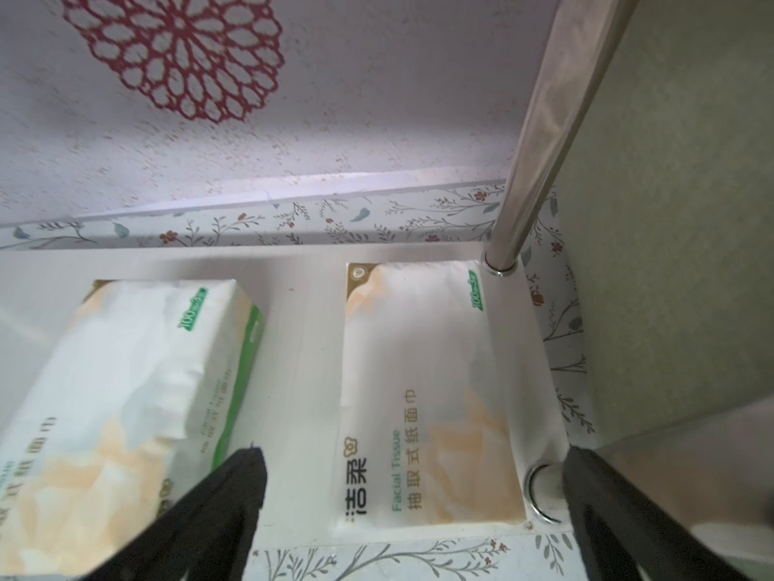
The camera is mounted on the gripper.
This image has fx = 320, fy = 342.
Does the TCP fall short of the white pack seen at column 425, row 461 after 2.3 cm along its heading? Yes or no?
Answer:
Yes.
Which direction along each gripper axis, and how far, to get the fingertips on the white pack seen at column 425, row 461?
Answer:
Right: 0.5 cm, down: 4.5 cm and forward: 3.6 cm.
